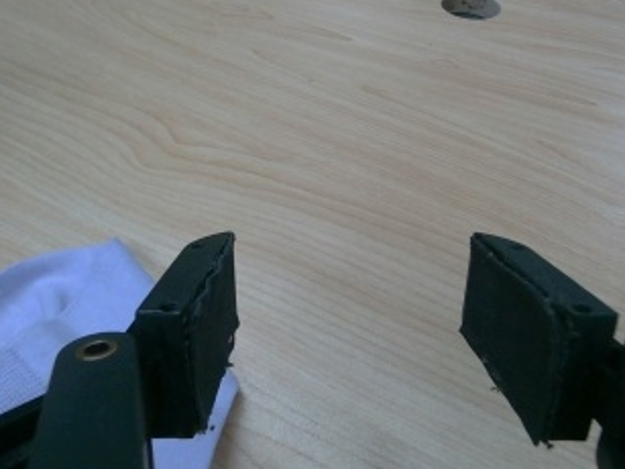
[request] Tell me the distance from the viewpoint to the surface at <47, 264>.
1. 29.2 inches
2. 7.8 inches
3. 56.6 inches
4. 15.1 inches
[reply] 2. 7.8 inches
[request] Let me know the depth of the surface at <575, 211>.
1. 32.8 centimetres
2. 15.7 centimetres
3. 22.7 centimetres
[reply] 3. 22.7 centimetres
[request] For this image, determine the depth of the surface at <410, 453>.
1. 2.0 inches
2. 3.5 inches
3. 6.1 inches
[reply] 3. 6.1 inches
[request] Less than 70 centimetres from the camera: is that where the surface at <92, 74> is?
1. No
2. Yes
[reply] 2. Yes
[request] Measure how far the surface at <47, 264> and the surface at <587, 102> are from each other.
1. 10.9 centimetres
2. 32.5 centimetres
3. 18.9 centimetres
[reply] 2. 32.5 centimetres
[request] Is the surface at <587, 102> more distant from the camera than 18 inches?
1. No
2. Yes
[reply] 1. No
